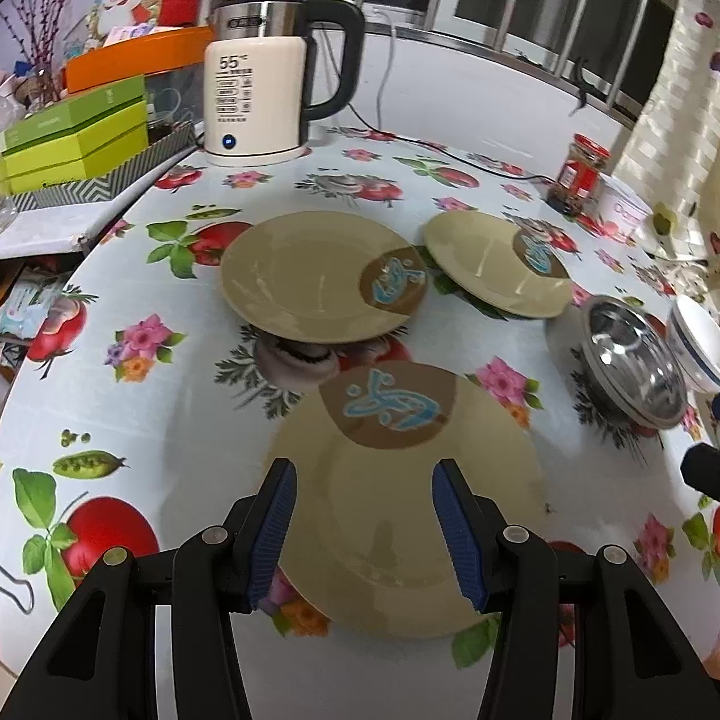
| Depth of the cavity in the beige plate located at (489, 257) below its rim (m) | 0.013m |
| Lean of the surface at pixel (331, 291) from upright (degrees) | 88 degrees |
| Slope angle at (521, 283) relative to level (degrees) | 5 degrees |
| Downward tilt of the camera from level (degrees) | 52 degrees |
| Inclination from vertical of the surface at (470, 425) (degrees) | 73 degrees |
